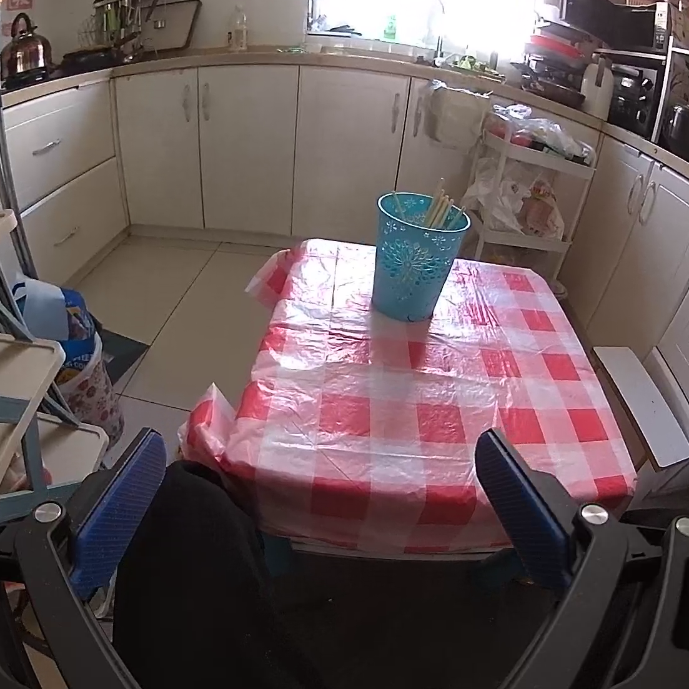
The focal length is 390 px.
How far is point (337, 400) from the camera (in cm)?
43.5
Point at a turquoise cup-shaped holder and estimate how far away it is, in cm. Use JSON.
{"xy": [415, 258], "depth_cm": 49.0}
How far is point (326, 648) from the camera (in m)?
0.511
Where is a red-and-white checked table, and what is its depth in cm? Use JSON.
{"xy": [415, 418], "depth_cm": 42.4}
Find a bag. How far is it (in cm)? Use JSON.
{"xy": [72, 330], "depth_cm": 67.6}
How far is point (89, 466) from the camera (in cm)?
41.6
